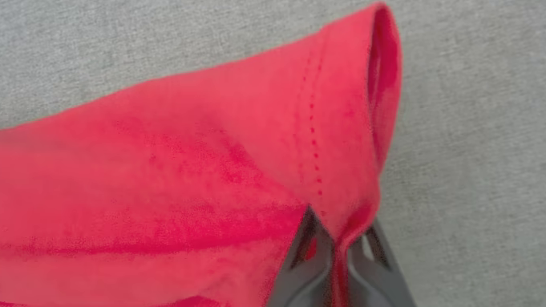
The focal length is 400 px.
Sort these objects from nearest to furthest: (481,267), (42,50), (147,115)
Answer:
(481,267), (147,115), (42,50)

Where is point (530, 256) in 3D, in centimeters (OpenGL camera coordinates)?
(11.4, -4.5, -15.7)

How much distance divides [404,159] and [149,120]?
0.381ft

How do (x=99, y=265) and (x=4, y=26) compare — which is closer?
(x=99, y=265)

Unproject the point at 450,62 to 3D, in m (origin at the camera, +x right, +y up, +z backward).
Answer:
(0.080, 0.042, -0.173)

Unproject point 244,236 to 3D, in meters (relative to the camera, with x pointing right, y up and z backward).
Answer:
(-0.012, -0.037, -0.178)

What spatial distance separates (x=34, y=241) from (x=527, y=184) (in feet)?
0.771

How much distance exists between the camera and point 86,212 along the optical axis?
0.198m

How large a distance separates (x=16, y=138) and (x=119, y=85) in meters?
0.057

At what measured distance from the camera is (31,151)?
20.4cm

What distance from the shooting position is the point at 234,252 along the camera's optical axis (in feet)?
0.587

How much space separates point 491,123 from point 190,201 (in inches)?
5.46

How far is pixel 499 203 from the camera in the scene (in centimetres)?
16.2

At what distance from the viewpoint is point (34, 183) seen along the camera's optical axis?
20.4 cm

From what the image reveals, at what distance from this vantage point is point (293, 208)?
16.4 cm

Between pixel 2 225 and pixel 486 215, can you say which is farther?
pixel 2 225

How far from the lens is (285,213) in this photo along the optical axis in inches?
6.57

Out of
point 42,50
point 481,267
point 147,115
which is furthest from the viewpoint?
point 42,50

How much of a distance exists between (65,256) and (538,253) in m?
0.221

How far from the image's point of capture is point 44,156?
0.202 m

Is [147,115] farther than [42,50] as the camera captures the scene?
No

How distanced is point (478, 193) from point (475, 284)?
1.63 inches

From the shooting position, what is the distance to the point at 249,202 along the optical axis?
17.3cm
